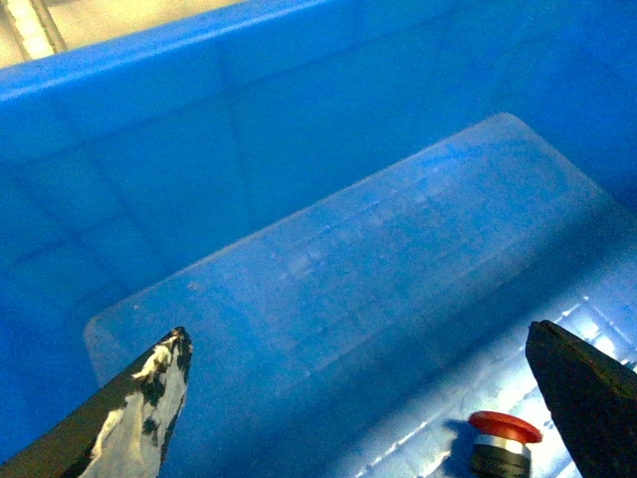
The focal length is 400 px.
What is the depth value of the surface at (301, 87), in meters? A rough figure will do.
Estimated at 0.21 m.
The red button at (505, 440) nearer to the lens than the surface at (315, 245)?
yes
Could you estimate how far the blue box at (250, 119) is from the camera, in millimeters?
212 mm.
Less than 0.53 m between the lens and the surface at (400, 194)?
yes
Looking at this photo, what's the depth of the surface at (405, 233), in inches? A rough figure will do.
It's roughly 13 in from the lens.
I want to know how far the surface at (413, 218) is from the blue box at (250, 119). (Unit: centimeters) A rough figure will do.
It's about 17 cm.
